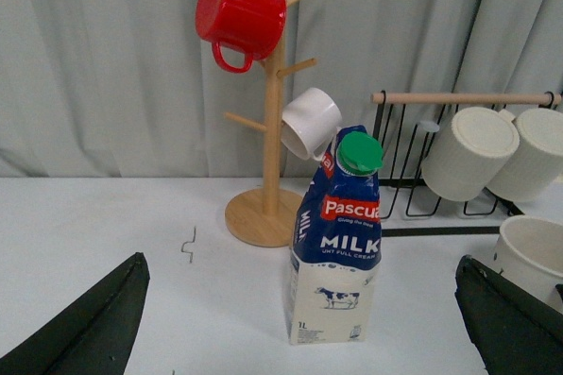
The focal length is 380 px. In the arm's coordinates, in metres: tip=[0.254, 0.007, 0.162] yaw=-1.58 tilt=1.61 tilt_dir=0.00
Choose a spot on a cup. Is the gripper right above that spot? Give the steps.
Cup: pixel (530, 247)
Going straight down, the gripper lands: below the picture
Offset right in the picture ~ 0.299 m
Offset up in the picture ~ 0.253 m
Picture right, in the arm's axes = (cos(yaw), sin(yaw)) = (cos(-1.58), sin(-1.58)) = (-0.009, -1.000)
Picture up, in the arm's axes = (-sin(yaw), cos(yaw)) = (1.000, -0.009)
Move = offset right * picture right + offset up * picture up = 0.299 * (-0.009, -1.000) + 0.253 * (1.000, -0.009) = (0.250, -0.301) m
Target = tip + move = (0.254, 0.007) + (0.250, -0.301) = (0.504, -0.294) m
Length of the move = sqrt(0.250**2 + (-0.301)**2) = 0.391 m
Lined up (within 0.02 m)? 0.391 >= 0.02, so no
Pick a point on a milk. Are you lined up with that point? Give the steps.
Milk: pixel (335, 248)
Going straight down, the gripper lands: below the picture
Offset right in the picture ~ 0.054 m
Offset up in the picture ~ 0.155 m
Picture right, in the arm's axes = (cos(yaw), sin(yaw)) = (cos(-1.58), sin(-1.58)) = (-0.009, -1.000)
Picture up, in the arm's axes = (-sin(yaw), cos(yaw)) = (1.000, -0.009)
Move = offset right * picture right + offset up * picture up = 0.054 * (-0.009, -1.000) + 0.155 * (1.000, -0.009) = (0.155, -0.055) m
Target = tip + move = (0.254, 0.007) + (0.155, -0.055) = (0.409, -0.048) m
Length of the move = sqrt(0.155**2 + (-0.055)**2) = 0.164 m
Lined up (within 0.02 m)? 0.164 >= 0.02, so no
